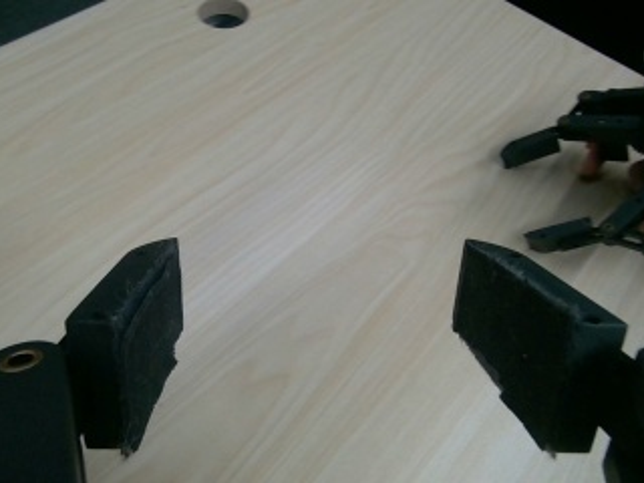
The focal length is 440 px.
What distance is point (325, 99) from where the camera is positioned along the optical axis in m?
0.375

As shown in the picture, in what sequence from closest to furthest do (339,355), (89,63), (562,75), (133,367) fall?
(133,367), (339,355), (89,63), (562,75)

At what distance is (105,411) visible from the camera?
0.068m

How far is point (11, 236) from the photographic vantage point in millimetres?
266

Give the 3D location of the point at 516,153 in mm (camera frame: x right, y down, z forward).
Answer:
(149, -68, 351)

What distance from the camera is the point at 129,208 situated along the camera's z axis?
0.291 metres

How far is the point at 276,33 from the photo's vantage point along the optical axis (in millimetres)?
405

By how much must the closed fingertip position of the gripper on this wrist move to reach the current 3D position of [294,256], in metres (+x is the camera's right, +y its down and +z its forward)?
(-0.018, 0.003, 0.181)

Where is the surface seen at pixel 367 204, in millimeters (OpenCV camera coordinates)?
(32, -28, 328)

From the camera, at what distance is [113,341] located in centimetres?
6.6

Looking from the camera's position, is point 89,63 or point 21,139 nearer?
point 21,139

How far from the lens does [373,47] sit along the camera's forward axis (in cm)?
41.8

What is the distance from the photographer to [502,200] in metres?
0.351

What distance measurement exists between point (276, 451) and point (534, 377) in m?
0.189

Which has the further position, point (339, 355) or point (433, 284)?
point (433, 284)

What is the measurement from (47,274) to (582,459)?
1.108 feet

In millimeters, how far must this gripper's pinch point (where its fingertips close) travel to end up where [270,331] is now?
164

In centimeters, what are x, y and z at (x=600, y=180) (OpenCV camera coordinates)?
(22.7, -5.0, 37.8)

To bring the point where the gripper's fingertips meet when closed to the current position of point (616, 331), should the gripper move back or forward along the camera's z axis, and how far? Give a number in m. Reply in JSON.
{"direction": "back", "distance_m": 0.042}

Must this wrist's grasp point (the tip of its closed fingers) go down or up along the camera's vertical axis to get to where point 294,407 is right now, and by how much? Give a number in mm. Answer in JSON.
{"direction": "down", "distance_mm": 87}

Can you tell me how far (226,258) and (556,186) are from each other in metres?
0.269

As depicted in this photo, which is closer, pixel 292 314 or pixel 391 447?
pixel 391 447

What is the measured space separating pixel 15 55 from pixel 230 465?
0.364 metres

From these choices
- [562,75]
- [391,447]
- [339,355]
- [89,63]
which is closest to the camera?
[391,447]

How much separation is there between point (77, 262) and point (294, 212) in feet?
0.488

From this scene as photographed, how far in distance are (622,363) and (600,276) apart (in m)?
0.298

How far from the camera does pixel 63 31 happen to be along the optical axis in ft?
1.193
